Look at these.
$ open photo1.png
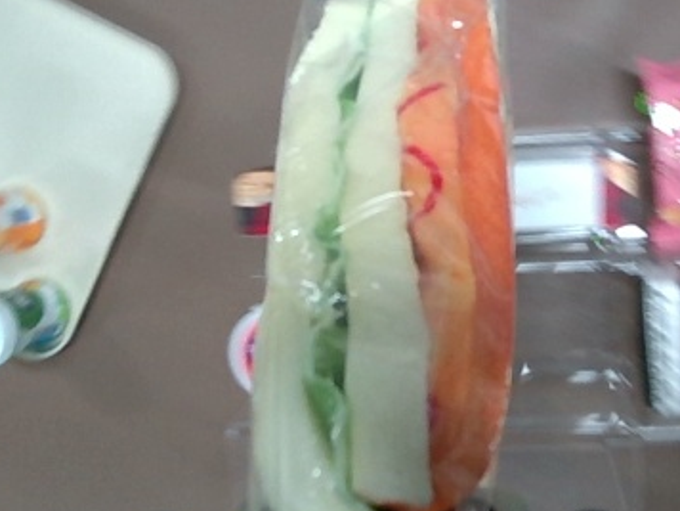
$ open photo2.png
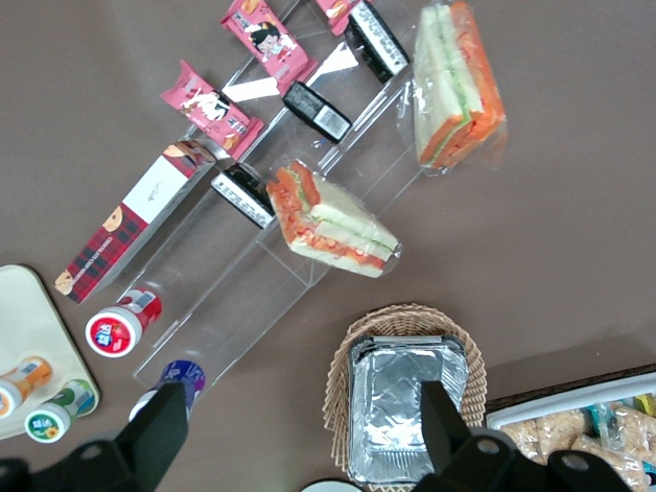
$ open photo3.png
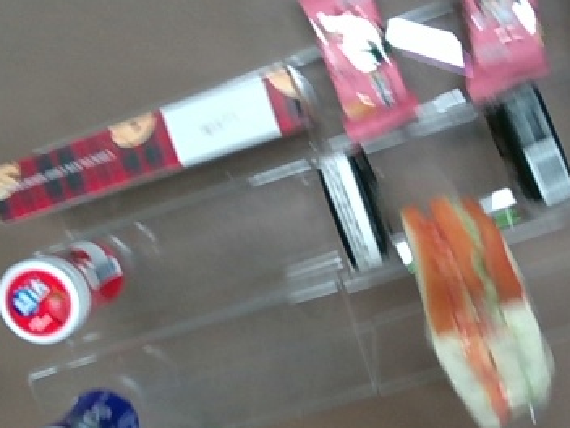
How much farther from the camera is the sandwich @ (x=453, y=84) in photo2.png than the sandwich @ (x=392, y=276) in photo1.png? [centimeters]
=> 21.7 cm
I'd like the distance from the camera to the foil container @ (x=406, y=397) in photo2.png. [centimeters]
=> 59.3 cm
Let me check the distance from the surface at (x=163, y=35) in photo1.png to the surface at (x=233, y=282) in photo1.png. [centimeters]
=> 19.7 cm
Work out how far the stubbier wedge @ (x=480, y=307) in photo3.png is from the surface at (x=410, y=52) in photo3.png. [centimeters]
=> 28.7 cm
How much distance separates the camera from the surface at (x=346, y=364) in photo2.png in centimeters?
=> 58.6 cm
